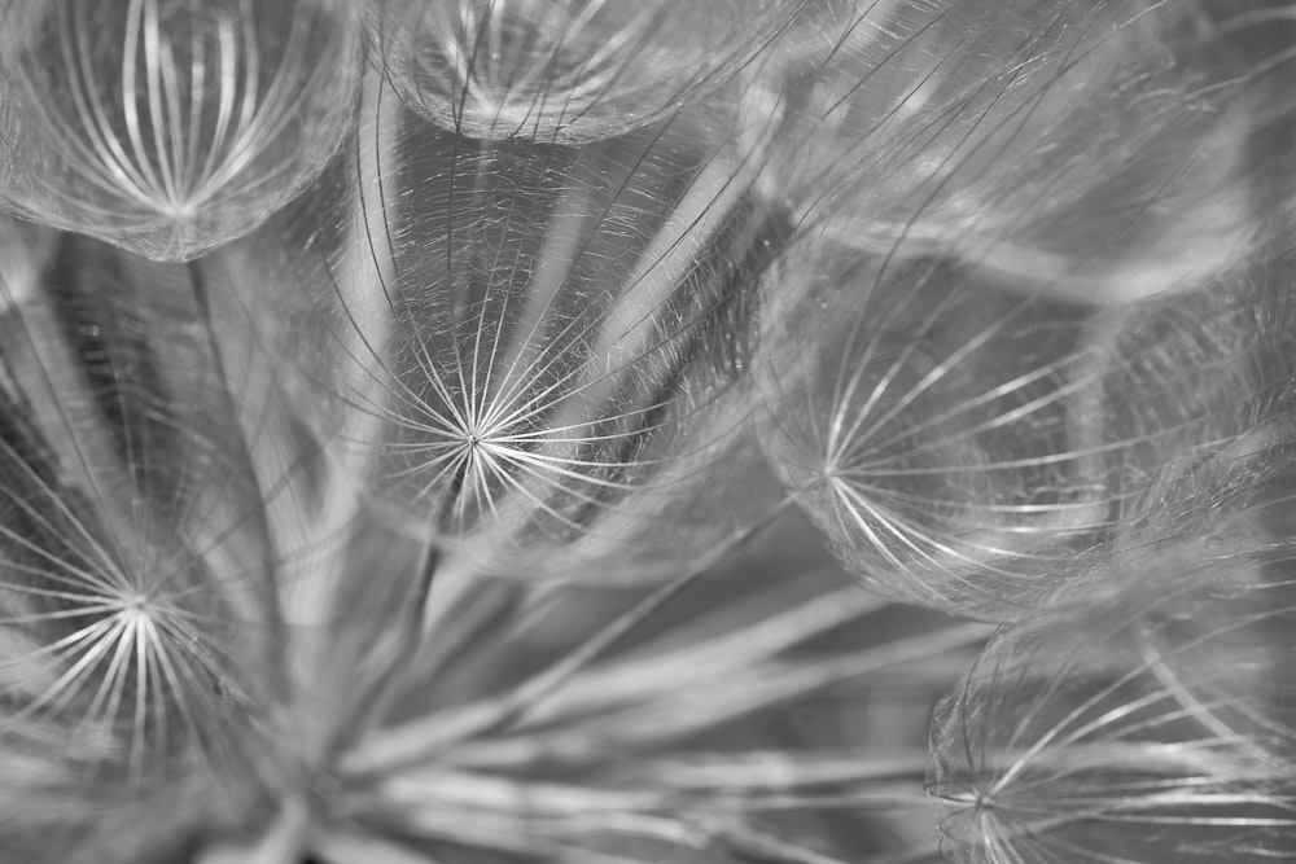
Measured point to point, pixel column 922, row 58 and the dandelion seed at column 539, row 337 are 2.0 cm apart.
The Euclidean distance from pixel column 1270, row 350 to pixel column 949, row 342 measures 1.5 cm.
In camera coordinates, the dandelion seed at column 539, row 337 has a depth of 7.9 cm.
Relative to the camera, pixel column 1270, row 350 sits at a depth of 8.8 cm.
